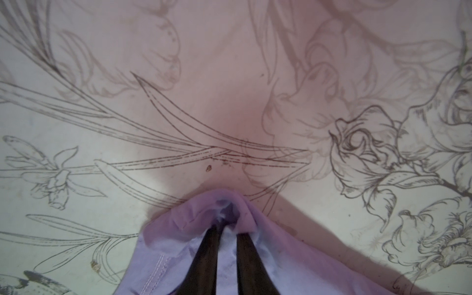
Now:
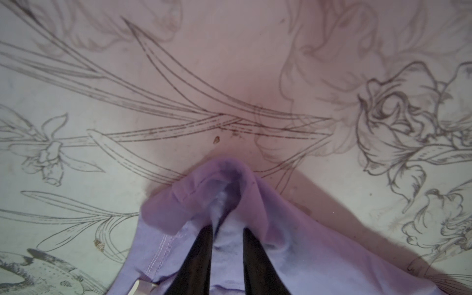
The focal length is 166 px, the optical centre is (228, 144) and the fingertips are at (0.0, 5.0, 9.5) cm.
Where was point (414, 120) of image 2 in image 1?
[379, 151]
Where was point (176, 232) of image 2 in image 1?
[173, 253]
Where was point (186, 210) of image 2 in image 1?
[184, 234]
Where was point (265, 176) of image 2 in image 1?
[252, 200]
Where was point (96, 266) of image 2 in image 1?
[90, 288]
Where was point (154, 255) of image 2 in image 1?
[150, 275]
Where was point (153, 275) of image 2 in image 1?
out of view
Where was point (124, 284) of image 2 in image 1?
out of view
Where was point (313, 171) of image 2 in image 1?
[296, 195]
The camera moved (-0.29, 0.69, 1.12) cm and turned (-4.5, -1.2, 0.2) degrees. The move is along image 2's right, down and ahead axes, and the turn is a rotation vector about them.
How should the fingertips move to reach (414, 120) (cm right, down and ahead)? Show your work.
In image 1: (379, 151)
Lens distortion: small
With the camera's turn undone = (379, 151) rotated by (4.5, 1.2, -0.2) degrees = (385, 137)
Shift in x = 385 - 414 = -29 px
Pixels from centre = 385 - 228 = 157 px
Depth = (focal length * move right - pixels from centre * move ahead) / shift = (166 * (-0.29) - 157 * 1.12) / (-29) = (-48.14 - 175.84) / (-29) = -223.98 / (-29) = 7.7 cm
Right of the camera = (x - centre x) * depth / focal length = (414 - 228) * 7.7 / 166 = 8.6 cm
Down from the camera = (y - centre y) * depth / focal length = (120 - 144) * 7.7 / 166 = -1.1 cm
Offset = (right, down, depth) - fingertips = (8.6, -1.1, 7.7) - (0.0, 5.0, 9.5) = (8.6, -6.1, -1.8) cm
Between the fingers? no
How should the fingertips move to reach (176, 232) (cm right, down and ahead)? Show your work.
In image 1: (173, 253)
Lens distortion: small
With the camera's turn undone = (173, 253) rotated by (4.5, 1.2, -0.2) degrees = (180, 235)
Shift in x = 180 - 176 = 4 px, too small to triangulate
Estimated depth ~ 9.4 cm
Right of the camera ~ -3.0 cm
Down from the camera ~ 4.7 cm
Offset = (right, down, depth) - fingertips = (-3.0, 4.7, 9.4) - (0.0, 5.0, 9.5) = (-3.0, -0.3, -0.1) cm
Between the fingers? maybe
